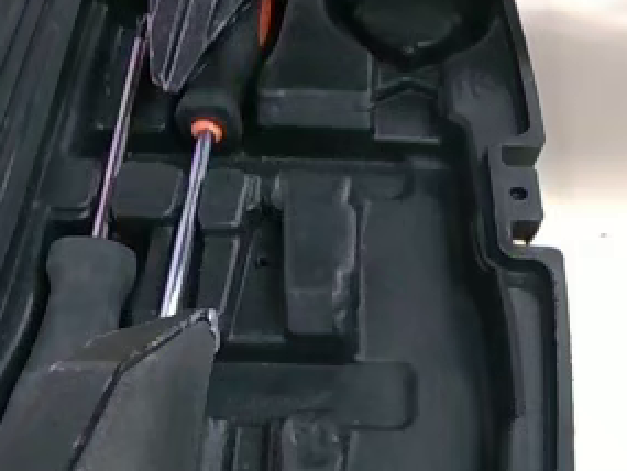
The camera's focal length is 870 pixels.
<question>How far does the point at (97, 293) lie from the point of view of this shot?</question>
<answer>around 21.4 cm</answer>
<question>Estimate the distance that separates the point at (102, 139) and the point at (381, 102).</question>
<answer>around 8.2 cm</answer>
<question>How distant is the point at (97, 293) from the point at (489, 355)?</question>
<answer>around 9.7 cm</answer>
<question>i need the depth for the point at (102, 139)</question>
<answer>around 25.9 cm</answer>
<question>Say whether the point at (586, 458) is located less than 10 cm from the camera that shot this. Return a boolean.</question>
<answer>false</answer>
